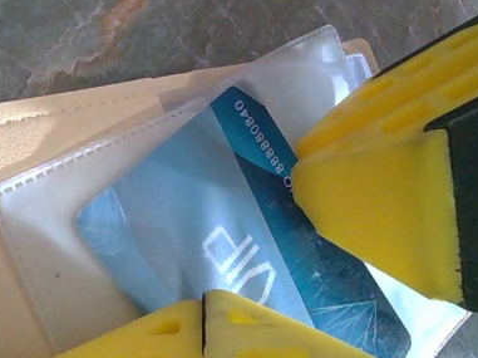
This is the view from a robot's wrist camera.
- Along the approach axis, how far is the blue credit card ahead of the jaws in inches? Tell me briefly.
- Approximately 0.6 in.
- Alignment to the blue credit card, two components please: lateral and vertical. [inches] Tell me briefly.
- Move the gripper 0.1 in left and 0.5 in up.
